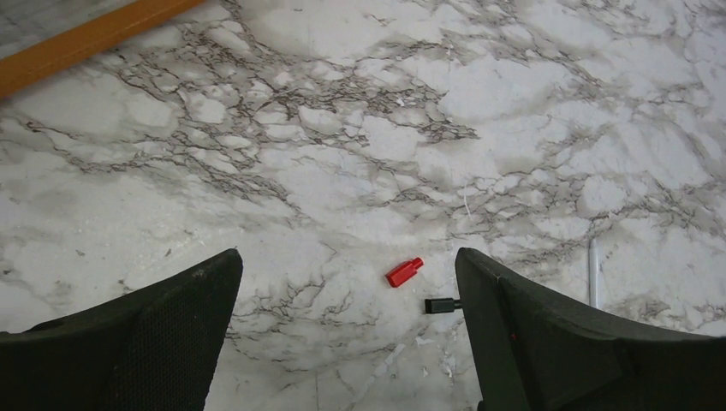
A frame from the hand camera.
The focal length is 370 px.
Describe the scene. Two dark gripper fingers reach over a white surface with grey marble veining. A small red piece and a small black piece lie between them, with a thin white stick-like item off to the right. An orange-brown edge crosses the top left corner.
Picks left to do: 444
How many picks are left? 444 picks
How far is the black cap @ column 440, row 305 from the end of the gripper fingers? 7.9 inches
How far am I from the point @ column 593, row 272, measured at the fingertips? 14.0 inches
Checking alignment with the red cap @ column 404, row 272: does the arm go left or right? right
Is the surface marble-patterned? Yes, it is.
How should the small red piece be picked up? Pinch it gently by its sides.
